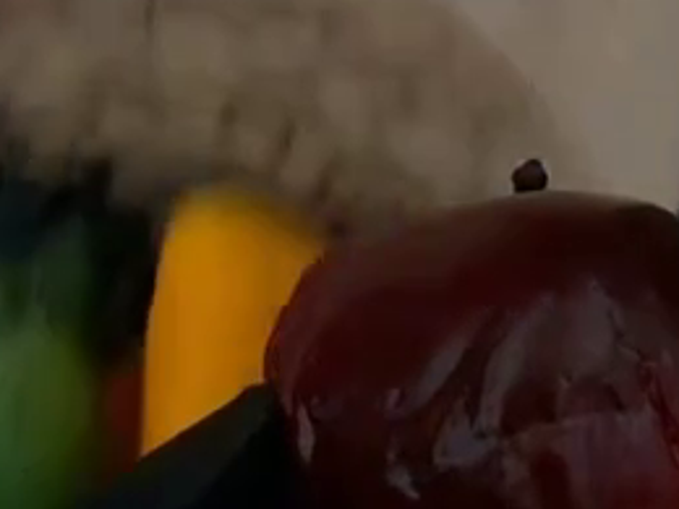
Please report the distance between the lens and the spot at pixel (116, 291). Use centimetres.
21.0 cm.
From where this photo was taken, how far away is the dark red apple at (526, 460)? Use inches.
3.3 in.
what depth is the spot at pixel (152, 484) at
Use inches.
3.1 in.
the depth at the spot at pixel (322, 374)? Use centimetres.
9.3 cm.
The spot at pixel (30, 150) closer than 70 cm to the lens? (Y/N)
Y.
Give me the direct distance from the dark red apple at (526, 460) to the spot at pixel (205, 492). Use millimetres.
31 mm.
